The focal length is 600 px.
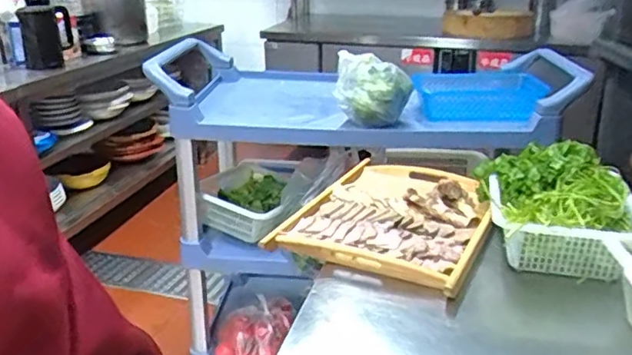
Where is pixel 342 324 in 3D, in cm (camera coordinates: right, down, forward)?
(3.3, 18.3, 74.2)

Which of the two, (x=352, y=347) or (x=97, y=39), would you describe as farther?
(x=97, y=39)

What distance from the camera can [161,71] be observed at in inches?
54.10

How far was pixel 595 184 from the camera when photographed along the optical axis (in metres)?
0.914

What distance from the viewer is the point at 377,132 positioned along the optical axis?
1402 millimetres

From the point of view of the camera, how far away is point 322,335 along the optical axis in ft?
2.420

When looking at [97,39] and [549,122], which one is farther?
[97,39]

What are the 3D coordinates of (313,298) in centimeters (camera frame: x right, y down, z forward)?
(-0.4, 16.2, 79.8)

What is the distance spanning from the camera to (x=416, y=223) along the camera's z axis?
3.189 ft

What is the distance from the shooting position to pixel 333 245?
2.854 feet

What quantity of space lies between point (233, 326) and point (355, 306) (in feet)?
2.972

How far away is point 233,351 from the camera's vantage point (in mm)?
1568

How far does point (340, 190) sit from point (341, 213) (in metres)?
0.108

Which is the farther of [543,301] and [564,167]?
[564,167]

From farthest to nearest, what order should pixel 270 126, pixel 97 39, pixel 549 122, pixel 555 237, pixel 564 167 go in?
1. pixel 97 39
2. pixel 270 126
3. pixel 549 122
4. pixel 564 167
5. pixel 555 237

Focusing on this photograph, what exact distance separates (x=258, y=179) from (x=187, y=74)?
1.226 ft

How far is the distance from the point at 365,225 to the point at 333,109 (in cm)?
55.4

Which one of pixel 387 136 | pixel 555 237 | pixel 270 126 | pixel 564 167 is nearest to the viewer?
pixel 555 237

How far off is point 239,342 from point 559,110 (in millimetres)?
964

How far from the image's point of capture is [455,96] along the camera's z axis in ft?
4.899

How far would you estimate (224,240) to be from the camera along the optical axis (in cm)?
155.0

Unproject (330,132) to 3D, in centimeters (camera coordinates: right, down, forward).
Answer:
(3.7, -11.0, 145.6)

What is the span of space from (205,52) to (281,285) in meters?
0.711
